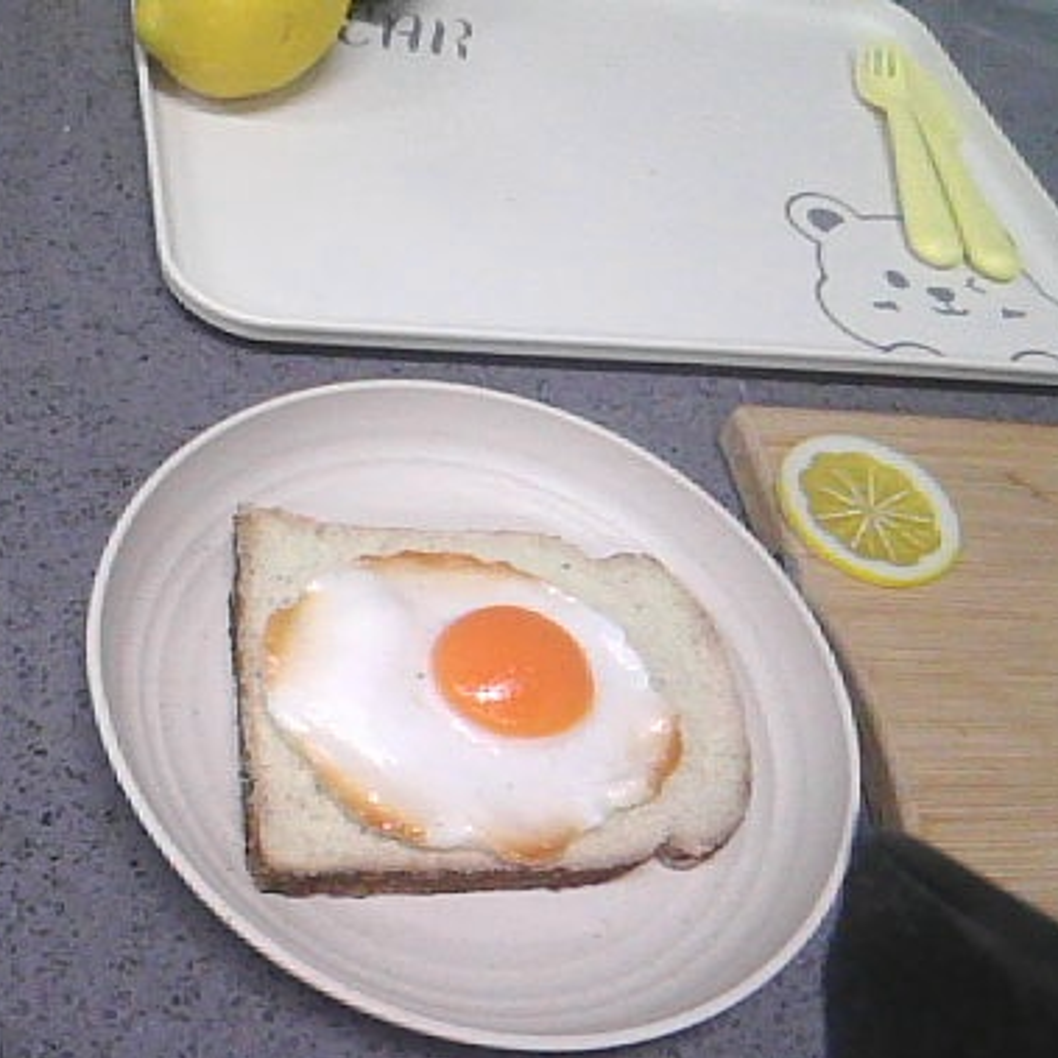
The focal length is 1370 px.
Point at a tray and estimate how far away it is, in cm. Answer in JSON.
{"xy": [579, 180], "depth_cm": 52.8}
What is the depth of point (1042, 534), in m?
0.44
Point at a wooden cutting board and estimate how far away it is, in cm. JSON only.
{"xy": [1051, 696], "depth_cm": 39.7}
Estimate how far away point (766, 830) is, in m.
0.35
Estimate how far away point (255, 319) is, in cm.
42.3
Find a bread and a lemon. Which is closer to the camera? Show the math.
Bread: pixel (308, 850), depth ≈ 30.9 cm
Lemon: pixel (858, 501), depth ≈ 42.4 cm
Depths: 30.9 < 42.4
Answer: bread
